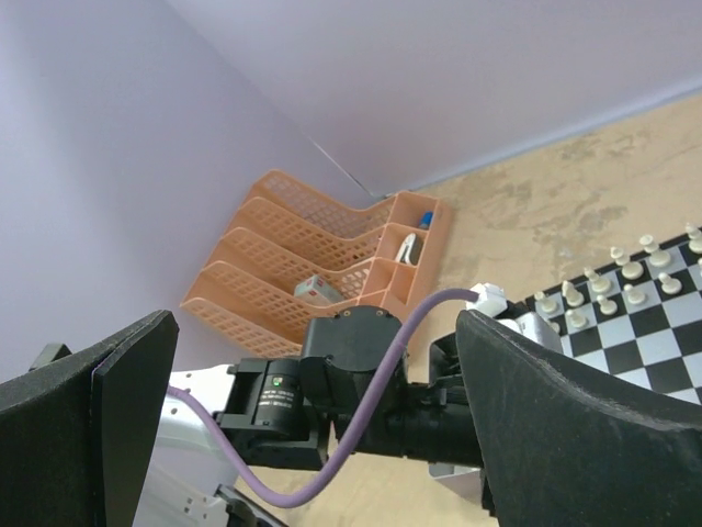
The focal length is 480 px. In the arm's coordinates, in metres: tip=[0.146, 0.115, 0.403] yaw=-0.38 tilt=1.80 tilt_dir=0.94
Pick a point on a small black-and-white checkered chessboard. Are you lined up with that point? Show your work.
Small black-and-white checkered chessboard: pixel (688, 345)
Spot straight below the gripper: below the picture
Gap right in the picture ≈ 0.092 m
Gap up in the picture ≈ 0.208 m
Picture right, in the arm's axes = (cos(yaw), sin(yaw)) = (cos(-0.38), sin(-0.38)) = (0.929, -0.371)
Picture up, in the arm's axes = (-sin(yaw), cos(yaw)) = (0.371, 0.929)
Move = gap right * picture right + gap up * picture up = 0.092 * (0.929, -0.371) + 0.208 * (0.371, 0.929) = (0.163, 0.159) m
New position = tip + move = (0.146, 0.115) + (0.163, 0.159) = (0.309, 0.274) m
Distance to move = sqrt(0.163^2 + 0.159^2) = 0.228 m
Lined up (within 0.02 m)? 0.228 >= 0.02, so no
